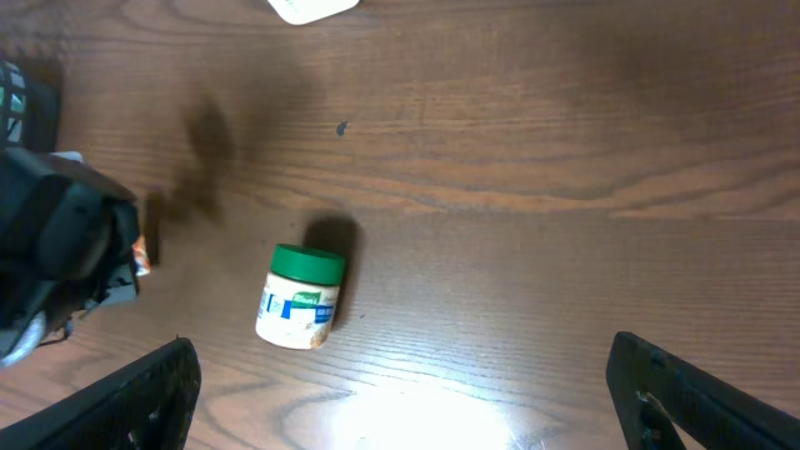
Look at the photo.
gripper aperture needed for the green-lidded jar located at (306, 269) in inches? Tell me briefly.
Approximately 2.5 inches.
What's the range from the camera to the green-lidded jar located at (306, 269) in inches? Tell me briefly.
Somewhere near 13.8 inches.
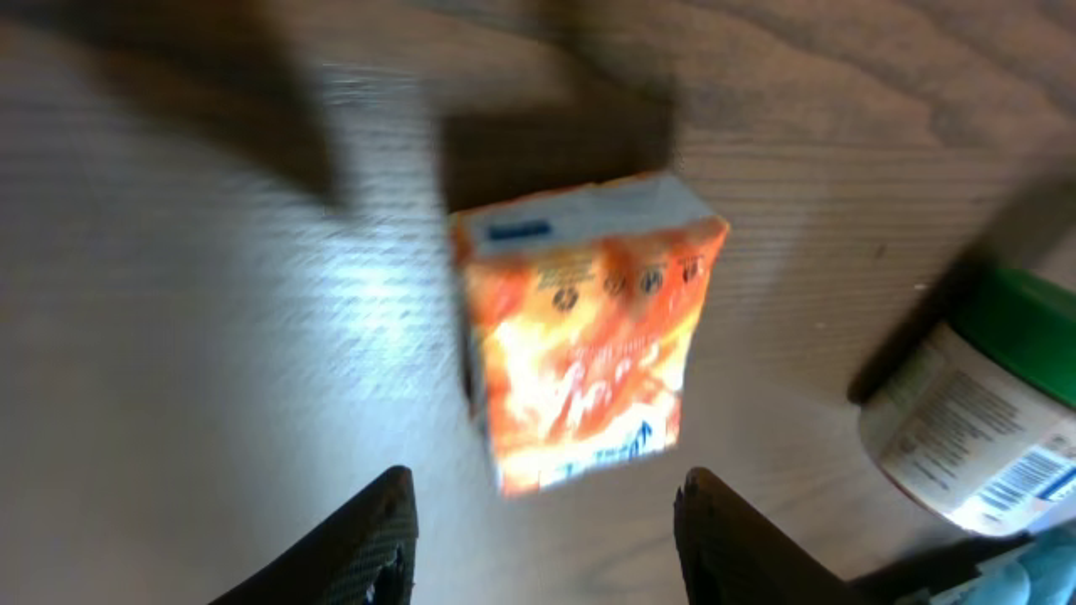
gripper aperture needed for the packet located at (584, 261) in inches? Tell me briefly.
Approximately 1.9 inches.
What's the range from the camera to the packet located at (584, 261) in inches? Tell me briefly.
Somewhere near 3.9 inches.
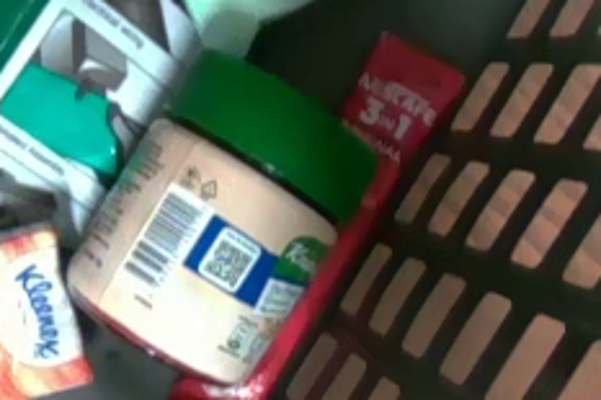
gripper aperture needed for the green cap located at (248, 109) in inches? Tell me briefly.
Approximately 0.9 inches.
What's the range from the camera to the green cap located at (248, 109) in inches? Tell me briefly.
Somewhere near 9.2 inches.
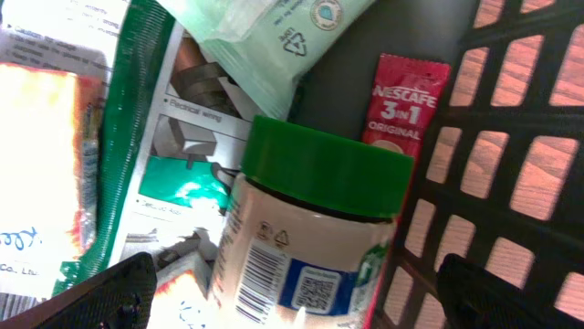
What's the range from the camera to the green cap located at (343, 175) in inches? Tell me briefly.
Somewhere near 3.6 inches.
